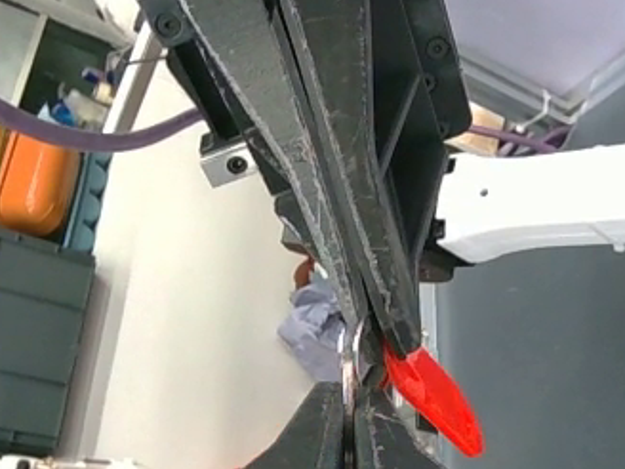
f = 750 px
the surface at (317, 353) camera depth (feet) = 8.0
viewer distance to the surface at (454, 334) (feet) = 2.7
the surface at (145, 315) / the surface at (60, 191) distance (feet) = 1.5
